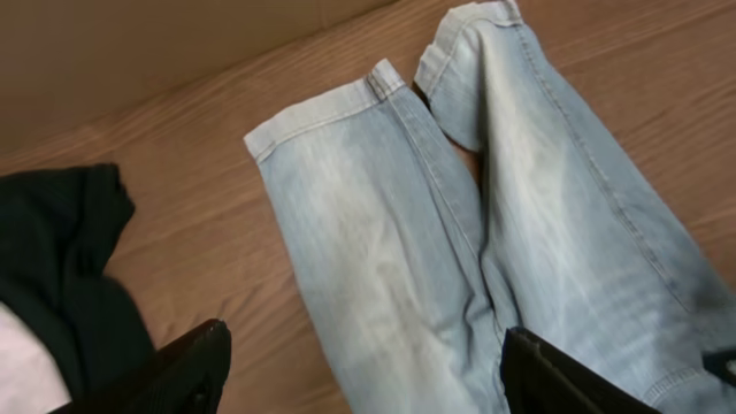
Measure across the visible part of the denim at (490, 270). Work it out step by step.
Real span ≈ 40.0 cm
Edges: (331, 366), (644, 179)
Span in the image = √((644 - 331)² + (366 - 179)²) = 365 px
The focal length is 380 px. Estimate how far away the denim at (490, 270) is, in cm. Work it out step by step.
Depth = focal length · real span / span in the image = 380 · 40.0 / 365 = 41.6 cm
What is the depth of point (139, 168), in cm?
42.2
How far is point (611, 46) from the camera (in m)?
0.45
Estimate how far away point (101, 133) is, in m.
0.43
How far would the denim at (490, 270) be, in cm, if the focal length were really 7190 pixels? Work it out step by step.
Depth = focal length · real span / span in the image = 7190 · 40.0 / 365 = 787.9 cm
